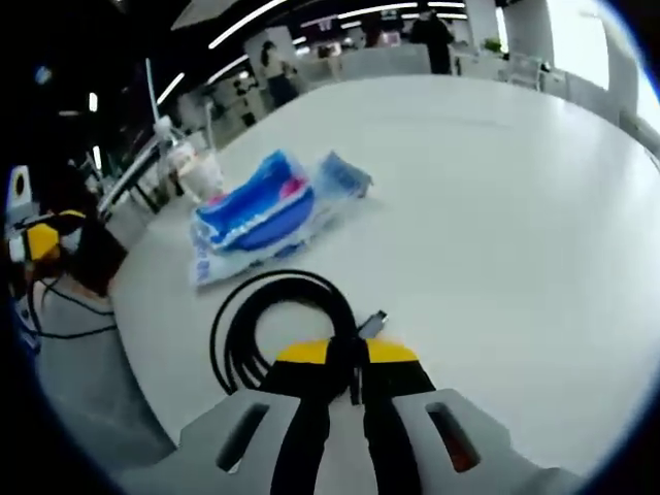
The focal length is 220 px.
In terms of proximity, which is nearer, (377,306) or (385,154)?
(377,306)

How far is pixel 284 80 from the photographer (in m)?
2.576

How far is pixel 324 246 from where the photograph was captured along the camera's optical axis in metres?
0.189

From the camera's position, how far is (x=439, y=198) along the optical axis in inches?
7.52

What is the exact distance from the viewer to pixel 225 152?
523mm

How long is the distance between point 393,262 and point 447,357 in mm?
80

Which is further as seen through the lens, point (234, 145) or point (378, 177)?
point (234, 145)

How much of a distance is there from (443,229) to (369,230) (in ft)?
0.210

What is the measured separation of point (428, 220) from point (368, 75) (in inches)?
39.76

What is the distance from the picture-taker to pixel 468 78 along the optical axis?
56.3cm

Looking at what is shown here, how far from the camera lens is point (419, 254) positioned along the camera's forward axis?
159mm

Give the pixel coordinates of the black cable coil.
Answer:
[272, 330]

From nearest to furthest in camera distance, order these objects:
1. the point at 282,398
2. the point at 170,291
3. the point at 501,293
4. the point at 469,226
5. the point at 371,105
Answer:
the point at 282,398
the point at 501,293
the point at 469,226
the point at 170,291
the point at 371,105

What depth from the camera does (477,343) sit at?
104 millimetres

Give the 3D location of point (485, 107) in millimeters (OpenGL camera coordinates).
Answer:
(314, 290, -327)

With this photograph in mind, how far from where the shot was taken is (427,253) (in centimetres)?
15.8

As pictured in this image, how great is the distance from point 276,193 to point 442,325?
20.9cm

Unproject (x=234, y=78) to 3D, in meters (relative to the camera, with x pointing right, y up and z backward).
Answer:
(-2.121, 3.294, -3.111)
